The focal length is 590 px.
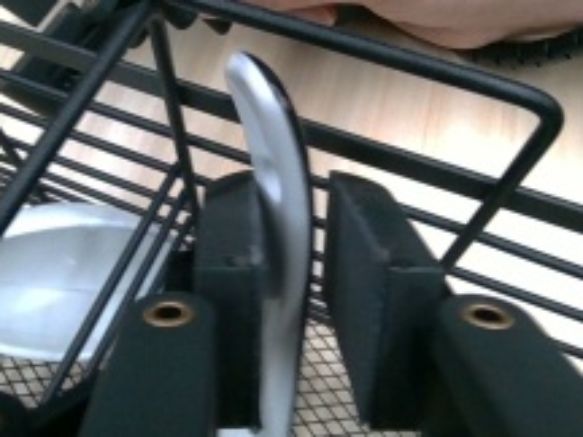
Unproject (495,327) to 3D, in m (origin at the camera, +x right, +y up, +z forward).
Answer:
(0.024, -0.013, 0.072)

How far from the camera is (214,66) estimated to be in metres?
0.254

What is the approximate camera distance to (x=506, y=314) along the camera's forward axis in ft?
0.243

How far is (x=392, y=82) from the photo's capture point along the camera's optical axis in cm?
25.4

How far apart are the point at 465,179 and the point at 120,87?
195mm

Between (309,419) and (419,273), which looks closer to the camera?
(419,273)

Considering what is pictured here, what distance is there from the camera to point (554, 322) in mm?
217

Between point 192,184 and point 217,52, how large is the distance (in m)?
0.167

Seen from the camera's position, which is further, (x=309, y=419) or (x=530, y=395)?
(x=309, y=419)

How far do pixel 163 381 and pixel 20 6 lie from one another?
22.9 centimetres

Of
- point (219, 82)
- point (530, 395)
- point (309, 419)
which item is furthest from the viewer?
point (219, 82)

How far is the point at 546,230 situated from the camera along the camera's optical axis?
23.0 centimetres

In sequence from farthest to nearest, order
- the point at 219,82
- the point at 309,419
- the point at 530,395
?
the point at 219,82
the point at 309,419
the point at 530,395

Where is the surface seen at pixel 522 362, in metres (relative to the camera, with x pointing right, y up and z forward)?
(0.024, -0.015, 0.066)

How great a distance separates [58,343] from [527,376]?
0.368ft

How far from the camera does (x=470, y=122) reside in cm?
24.7

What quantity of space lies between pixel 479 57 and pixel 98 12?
16.3 centimetres

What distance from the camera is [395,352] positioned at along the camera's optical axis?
79mm

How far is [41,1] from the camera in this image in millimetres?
238

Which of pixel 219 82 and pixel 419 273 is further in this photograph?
pixel 219 82

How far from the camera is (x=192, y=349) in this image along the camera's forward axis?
2.55 inches

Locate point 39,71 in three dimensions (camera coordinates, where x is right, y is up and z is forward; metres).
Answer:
(-0.080, 0.046, 0.176)
